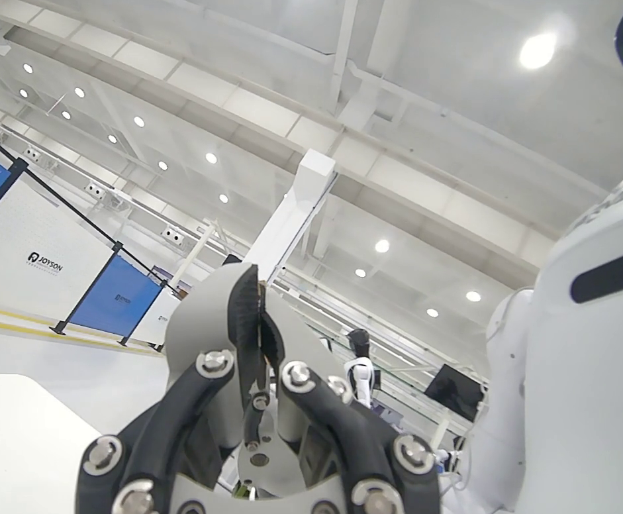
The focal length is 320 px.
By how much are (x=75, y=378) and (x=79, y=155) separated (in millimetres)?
5819

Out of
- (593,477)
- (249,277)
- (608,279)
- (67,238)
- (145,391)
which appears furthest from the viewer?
(145,391)

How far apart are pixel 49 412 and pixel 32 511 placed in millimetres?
278

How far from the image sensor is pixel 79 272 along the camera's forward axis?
9.502 ft

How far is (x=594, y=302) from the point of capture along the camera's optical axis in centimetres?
23.8

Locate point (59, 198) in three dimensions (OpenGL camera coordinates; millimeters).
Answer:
(-2065, 503, -2384)

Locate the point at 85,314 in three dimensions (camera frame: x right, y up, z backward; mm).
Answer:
(-2544, -625, -3213)

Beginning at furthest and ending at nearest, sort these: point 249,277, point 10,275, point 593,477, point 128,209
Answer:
point 128,209, point 10,275, point 593,477, point 249,277

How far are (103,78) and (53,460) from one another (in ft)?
21.350

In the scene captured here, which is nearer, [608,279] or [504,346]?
[608,279]

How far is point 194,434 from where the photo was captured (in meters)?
0.072

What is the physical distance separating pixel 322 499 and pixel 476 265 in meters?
5.072

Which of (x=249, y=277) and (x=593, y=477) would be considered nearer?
(x=249, y=277)

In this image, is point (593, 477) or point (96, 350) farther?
point (96, 350)

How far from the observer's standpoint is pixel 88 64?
5.156 m

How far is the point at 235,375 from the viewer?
0.271ft

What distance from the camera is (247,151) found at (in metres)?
4.883

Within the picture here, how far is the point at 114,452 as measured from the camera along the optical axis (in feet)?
0.202

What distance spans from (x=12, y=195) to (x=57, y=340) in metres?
1.426

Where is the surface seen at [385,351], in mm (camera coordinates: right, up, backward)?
(1468, -1863, -6302)

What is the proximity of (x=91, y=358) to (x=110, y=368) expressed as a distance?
22.1 centimetres

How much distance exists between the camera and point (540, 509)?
19.4cm

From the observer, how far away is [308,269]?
21.451 feet
